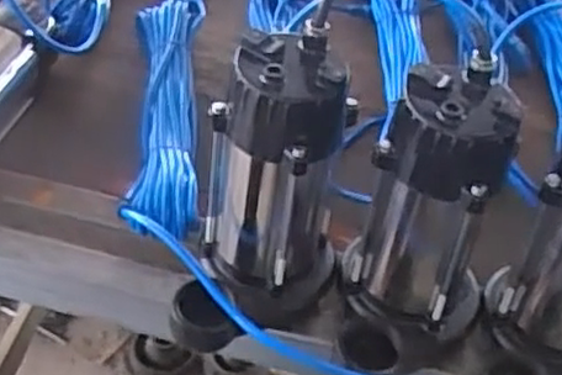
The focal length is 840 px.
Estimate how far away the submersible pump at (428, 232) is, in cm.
64.7
